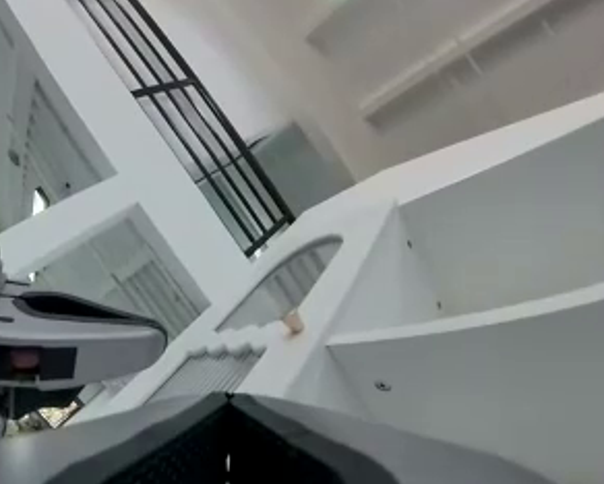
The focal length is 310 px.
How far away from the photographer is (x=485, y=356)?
0.212 m

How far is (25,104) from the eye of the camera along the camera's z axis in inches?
76.14

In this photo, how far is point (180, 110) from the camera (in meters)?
2.291

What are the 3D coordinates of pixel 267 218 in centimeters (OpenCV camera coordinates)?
(-28.5, -20.3, 263.1)

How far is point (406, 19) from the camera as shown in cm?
320.0

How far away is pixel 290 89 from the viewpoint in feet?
10.908

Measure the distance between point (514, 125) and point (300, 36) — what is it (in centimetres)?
338.5

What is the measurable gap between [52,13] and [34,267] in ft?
6.112

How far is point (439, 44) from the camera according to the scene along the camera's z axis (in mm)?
3224

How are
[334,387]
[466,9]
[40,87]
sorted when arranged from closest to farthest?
1. [334,387]
2. [40,87]
3. [466,9]

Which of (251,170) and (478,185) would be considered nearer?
(478,185)

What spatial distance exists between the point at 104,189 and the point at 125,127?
0.481 m

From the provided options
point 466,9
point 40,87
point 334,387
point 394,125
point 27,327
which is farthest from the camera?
point 394,125

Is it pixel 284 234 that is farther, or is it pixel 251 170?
pixel 251 170

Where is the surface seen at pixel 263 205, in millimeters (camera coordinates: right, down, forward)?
(-318, -308, 2614)

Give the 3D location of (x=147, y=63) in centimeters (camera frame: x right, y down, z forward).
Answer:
(-120.6, -150.0, 215.3)

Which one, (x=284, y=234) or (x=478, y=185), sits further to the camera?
(x=284, y=234)

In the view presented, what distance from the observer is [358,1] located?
324.8 centimetres

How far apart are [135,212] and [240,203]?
0.975m

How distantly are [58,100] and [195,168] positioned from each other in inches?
43.37

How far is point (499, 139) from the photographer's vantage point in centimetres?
127.4

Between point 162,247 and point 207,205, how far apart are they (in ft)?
1.353

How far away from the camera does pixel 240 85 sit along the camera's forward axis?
3029mm
